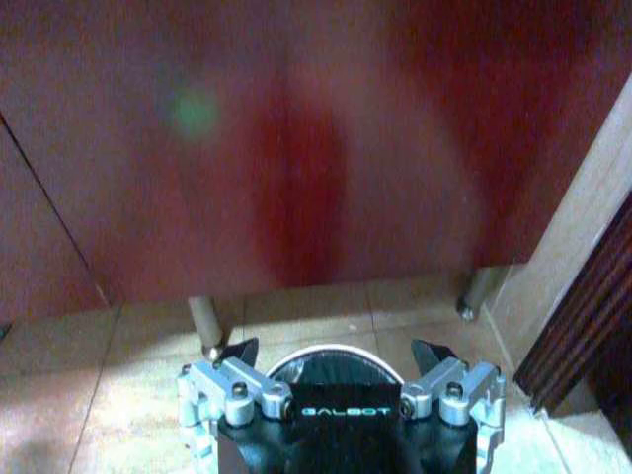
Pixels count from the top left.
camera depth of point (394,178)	19 in
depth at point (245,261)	21 in
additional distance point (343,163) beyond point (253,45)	4 in
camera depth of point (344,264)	22 in
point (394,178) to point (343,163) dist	3 in
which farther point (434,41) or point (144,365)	point (144,365)
